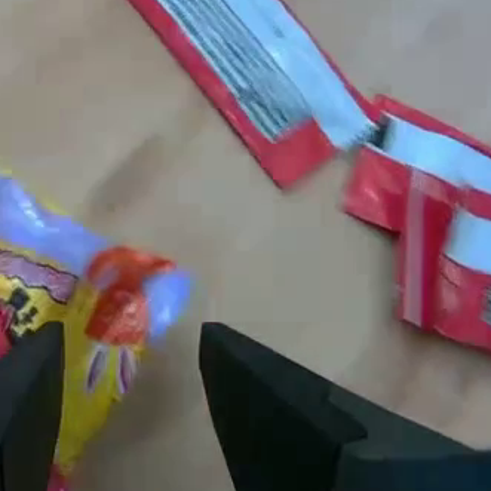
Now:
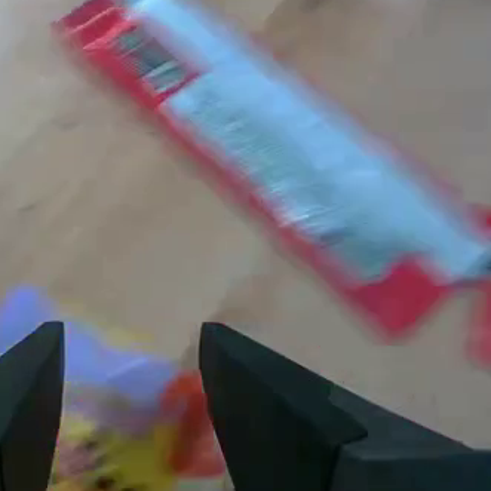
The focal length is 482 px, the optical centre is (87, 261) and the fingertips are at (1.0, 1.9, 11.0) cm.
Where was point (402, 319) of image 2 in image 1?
[296, 176]
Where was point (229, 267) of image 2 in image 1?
[150, 117]
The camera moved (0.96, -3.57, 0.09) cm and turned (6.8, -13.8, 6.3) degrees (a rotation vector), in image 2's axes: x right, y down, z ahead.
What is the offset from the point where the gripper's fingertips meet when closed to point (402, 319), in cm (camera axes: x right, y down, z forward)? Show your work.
Match in image 1: (296, 176)
Lens distortion: small
Corrected for the turn = (296, 176) rotated by (-6.8, 13.8, -6.3) degrees = (438, 194)
Parallax in y = 194 − 319 = -125 px
Pixels from centre = 194 − 261 = -67 px
Depth = (focal length × move down − pixels from centre × move ahead) ÷ parallax = (482 × (-3.57) − (-67) × 0.09) ÷ (-125) = (-1720.74 − (-6.03)) ÷ (-125) = -1714.71 ÷ (-125) = 13.7 cm
Right of the camera ≈ 9.1 cm
Down from the camera ≈ 1.7 cm
Offset = (right, down, depth) − fingertips = (9.1, 1.7, 13.7) − (1.0, 1.9, 11.0) = (8.1, -0.2, 2.7) cm
Would the fingertips close on that exact spot? no
